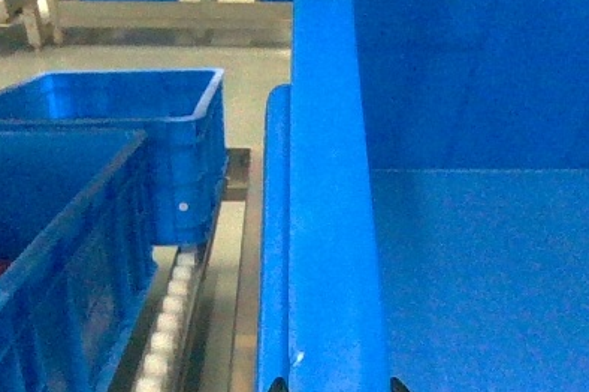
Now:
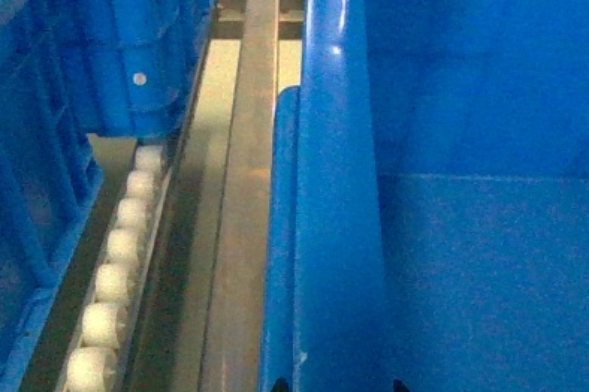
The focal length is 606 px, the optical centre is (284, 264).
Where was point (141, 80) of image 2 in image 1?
[184, 207]
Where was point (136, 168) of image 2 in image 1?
[178, 264]
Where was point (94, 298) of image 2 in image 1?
[157, 333]
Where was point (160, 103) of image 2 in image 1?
[195, 223]
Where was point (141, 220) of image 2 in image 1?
[184, 293]
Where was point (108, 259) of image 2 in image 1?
[163, 315]
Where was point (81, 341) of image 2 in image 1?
[150, 354]
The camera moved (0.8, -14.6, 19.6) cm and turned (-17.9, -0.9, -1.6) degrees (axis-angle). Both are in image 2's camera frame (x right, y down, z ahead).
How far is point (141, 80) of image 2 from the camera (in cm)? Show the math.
Same point in image 1: (184, 207)
Lens distortion: small
Without the rotation = (184, 207) rotated by (17.9, 0.9, 1.6) degrees = (190, 1)
Disparity in y = 1 - 80 = -79 px
Pixels from centre = 1 - 264 = -263 px
Depth = (focal length * move down - pixels from centre * move ahead) / disparity = (606 * (-14.6) - (-263) * 19.6) / (-79) = (-8847.6 - (-5154.8)) / (-79) = -3692.8 / (-79) = 46.7 cm
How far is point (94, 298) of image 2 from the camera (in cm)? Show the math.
Same point in image 1: (157, 333)
Lens distortion: small
Without the rotation = (157, 333) rotated by (17.9, 0.9, 1.6) degrees = (166, 138)
Disparity in y = 138 - 298 = -160 px
Pixels from centre = 138 - 264 = -126 px
Depth = (focal length * move down - pixels from centre * move ahead) / disparity = (606 * (-14.6) - (-126) * 19.6) / (-160) = (-8847.6 - (-2469.6)) / (-160) = -6378 / (-160) = 39.9 cm
